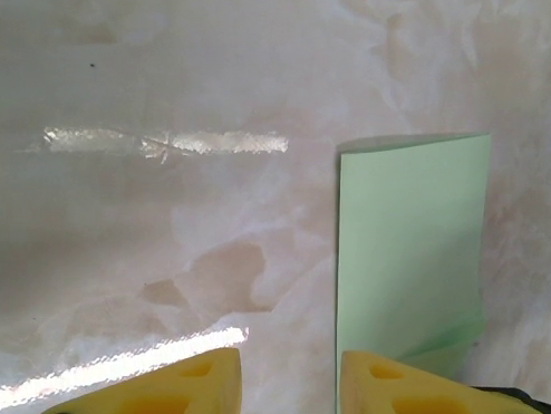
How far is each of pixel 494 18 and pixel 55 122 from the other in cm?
18.2

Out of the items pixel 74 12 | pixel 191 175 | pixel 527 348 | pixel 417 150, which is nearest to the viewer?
pixel 74 12

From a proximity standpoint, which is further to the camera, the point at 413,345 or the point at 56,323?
the point at 413,345

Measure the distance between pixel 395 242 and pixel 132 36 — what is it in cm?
12.5

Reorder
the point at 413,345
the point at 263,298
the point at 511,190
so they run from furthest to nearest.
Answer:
the point at 511,190
the point at 413,345
the point at 263,298

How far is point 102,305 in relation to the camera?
11.9 centimetres

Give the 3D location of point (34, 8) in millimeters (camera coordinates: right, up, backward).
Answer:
(-53, 44, -98)

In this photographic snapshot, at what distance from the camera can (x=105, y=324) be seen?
121 millimetres

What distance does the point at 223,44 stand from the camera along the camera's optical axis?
0.123m

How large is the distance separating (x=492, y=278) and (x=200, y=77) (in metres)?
0.190

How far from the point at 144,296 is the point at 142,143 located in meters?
0.043

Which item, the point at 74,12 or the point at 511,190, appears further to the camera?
the point at 511,190

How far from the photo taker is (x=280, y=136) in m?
0.140

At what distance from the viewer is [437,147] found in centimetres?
18.4

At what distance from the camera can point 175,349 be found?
13.4 centimetres

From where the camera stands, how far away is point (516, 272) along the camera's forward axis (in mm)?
245

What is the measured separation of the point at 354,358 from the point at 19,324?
0.082 meters

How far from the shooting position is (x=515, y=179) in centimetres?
22.5

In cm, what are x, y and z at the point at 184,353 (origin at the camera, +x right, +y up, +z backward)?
(-2.8, -4.5, -13.6)

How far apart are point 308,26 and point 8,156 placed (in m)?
0.092

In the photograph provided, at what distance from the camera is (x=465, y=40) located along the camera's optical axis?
0.593ft

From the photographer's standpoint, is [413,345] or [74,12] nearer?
[74,12]

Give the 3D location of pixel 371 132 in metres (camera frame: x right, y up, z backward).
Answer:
(0.036, 0.028, -0.161)
